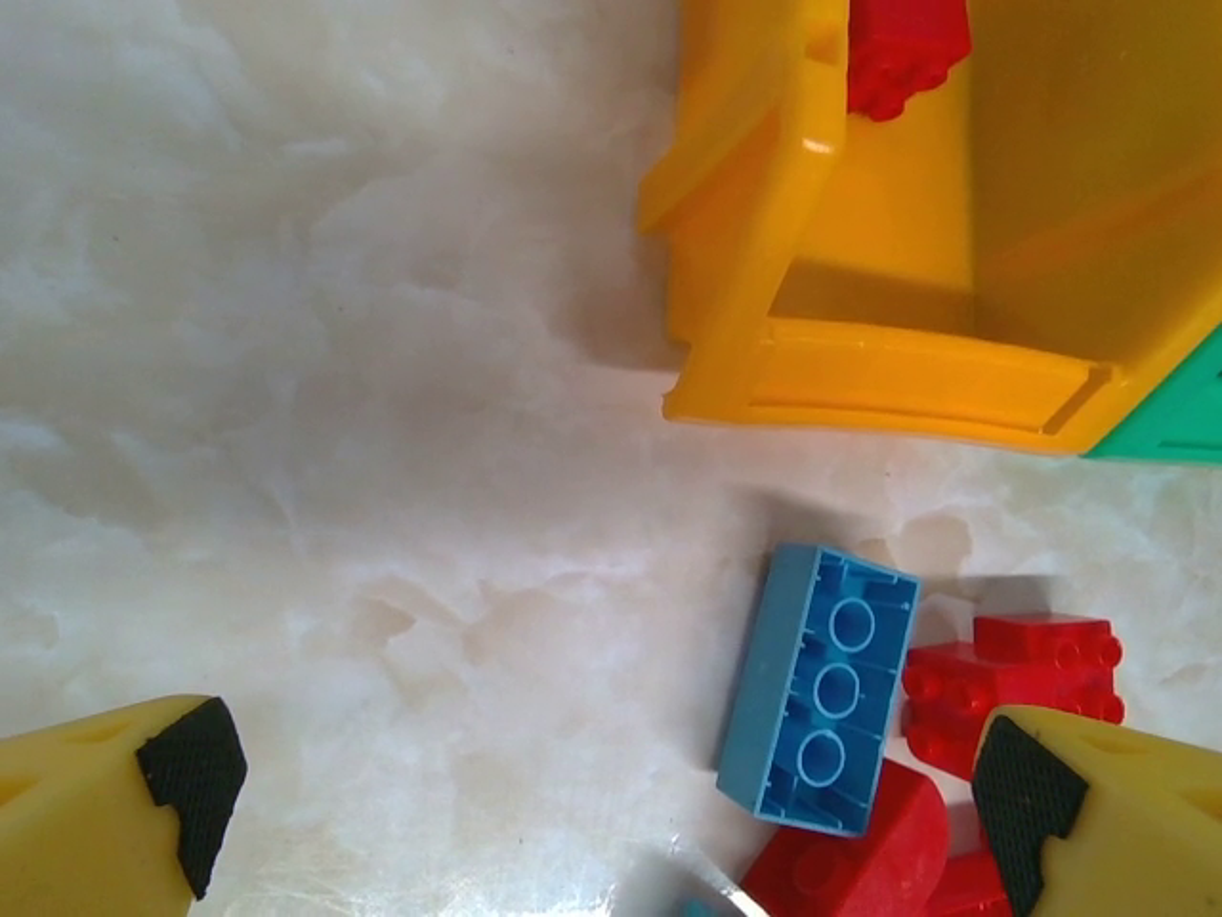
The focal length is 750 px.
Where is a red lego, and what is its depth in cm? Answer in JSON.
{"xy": [900, 46], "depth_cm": 18.4}
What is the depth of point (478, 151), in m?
0.182
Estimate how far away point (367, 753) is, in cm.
16.5
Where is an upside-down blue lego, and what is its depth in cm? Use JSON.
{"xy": [821, 688], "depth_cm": 18.5}
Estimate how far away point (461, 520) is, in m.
0.175
